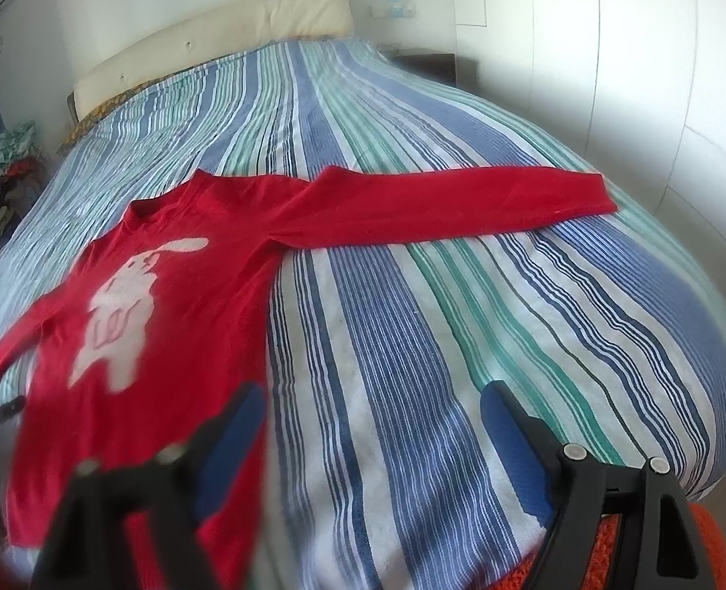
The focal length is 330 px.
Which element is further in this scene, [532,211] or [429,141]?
[429,141]

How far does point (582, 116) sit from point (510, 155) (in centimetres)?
87.6

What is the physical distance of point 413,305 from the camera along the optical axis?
0.730 feet

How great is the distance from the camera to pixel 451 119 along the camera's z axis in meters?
0.401

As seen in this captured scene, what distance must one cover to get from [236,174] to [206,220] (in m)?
0.118

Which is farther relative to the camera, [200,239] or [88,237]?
[88,237]

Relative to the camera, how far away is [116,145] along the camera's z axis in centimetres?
100.2

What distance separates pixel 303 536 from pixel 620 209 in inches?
13.29

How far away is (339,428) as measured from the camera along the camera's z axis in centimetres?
17.0

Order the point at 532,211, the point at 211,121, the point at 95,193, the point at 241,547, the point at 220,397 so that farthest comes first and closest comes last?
the point at 211,121 → the point at 95,193 → the point at 532,211 → the point at 220,397 → the point at 241,547

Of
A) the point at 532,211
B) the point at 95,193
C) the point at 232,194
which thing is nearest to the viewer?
the point at 532,211

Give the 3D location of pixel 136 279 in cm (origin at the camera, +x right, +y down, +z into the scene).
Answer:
(-24.1, -1.6, 29.0)

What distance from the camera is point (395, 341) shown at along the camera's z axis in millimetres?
205

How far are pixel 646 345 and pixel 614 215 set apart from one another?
0.139 meters

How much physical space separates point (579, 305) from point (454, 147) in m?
0.246

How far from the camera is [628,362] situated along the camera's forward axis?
13.7 cm

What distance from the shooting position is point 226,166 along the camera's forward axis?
0.452m

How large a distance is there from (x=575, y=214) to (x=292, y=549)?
0.313m

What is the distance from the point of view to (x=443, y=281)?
0.772 ft

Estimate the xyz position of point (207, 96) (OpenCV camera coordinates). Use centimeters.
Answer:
(-63.0, -79.7, 103.9)

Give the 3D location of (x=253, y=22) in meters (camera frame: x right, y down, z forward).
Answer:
(-0.517, -1.275, 1.079)

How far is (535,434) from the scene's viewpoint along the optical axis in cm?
7.8

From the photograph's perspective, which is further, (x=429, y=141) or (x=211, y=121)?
(x=211, y=121)
